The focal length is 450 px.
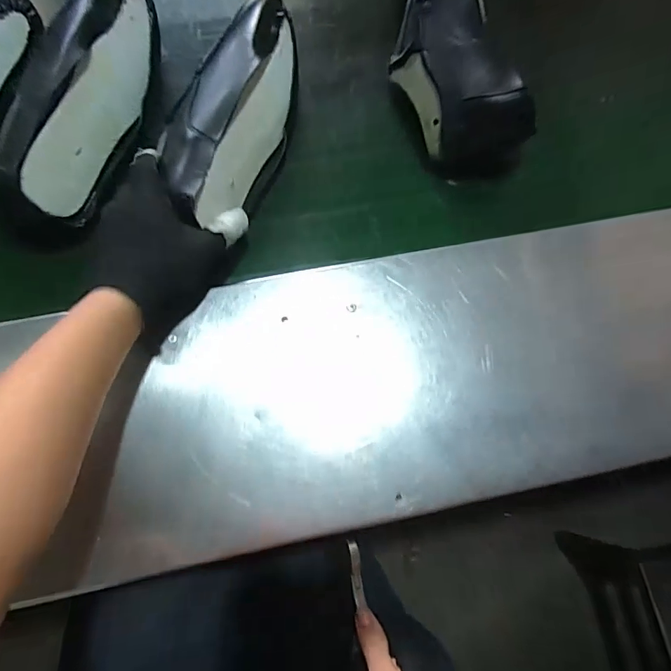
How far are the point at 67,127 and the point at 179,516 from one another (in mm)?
347

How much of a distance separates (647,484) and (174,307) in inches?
46.10

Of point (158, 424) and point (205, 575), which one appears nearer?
point (158, 424)

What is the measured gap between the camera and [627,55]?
1140mm

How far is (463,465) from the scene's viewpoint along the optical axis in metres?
0.378

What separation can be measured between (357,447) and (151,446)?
0.166 metres

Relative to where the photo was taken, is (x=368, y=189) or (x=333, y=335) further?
(x=368, y=189)

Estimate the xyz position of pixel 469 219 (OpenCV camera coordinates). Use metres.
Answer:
(0.140, -0.122, 0.484)

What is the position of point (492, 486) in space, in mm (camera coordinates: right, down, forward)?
(128, 125, 374)

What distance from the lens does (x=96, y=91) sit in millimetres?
407

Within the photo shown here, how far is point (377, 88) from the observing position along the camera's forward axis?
507 millimetres

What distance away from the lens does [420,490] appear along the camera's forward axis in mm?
368

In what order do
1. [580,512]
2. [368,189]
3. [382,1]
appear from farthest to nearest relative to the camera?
[580,512]
[382,1]
[368,189]

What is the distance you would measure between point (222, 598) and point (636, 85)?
138.3 centimetres

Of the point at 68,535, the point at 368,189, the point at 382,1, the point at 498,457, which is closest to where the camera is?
the point at 68,535

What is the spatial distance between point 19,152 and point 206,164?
0.502 ft

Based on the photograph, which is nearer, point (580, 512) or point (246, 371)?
point (246, 371)

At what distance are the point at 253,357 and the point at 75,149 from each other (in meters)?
0.249

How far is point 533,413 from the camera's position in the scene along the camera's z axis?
1.307 ft

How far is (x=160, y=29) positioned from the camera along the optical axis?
0.495 metres

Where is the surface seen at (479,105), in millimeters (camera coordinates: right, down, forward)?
(132, -213, 428)

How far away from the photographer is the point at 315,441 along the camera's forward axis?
1.215ft

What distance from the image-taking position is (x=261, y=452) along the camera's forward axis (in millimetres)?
362
